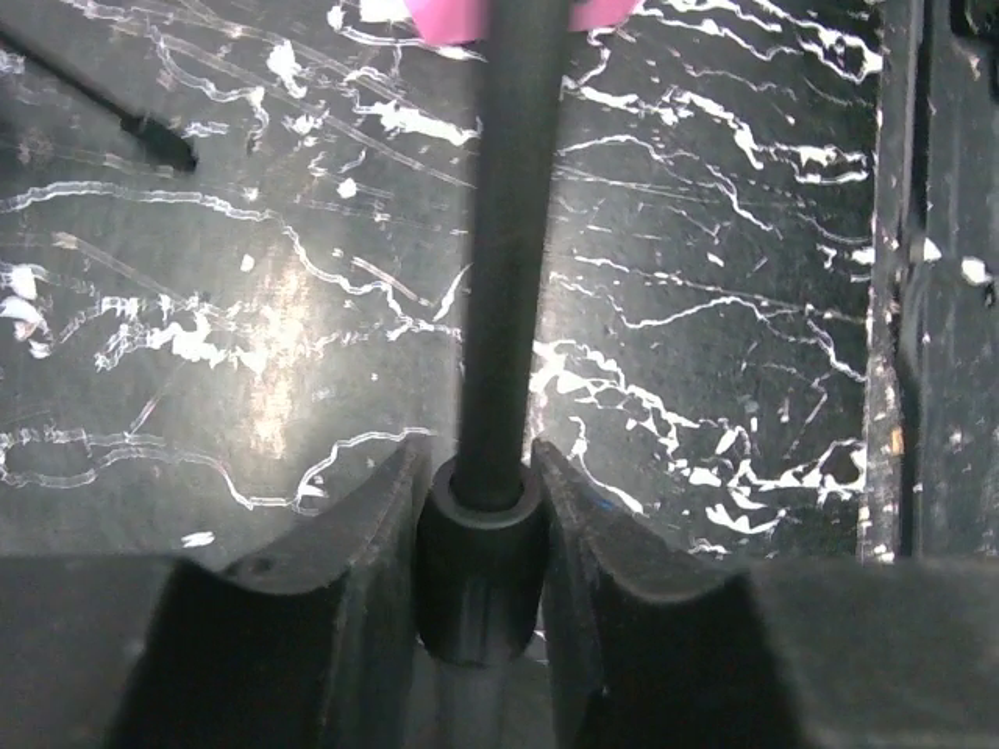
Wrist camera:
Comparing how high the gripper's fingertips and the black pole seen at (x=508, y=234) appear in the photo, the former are lower.
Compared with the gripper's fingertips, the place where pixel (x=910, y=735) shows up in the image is lower.
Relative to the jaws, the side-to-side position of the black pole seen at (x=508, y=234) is 0.005 metres right.
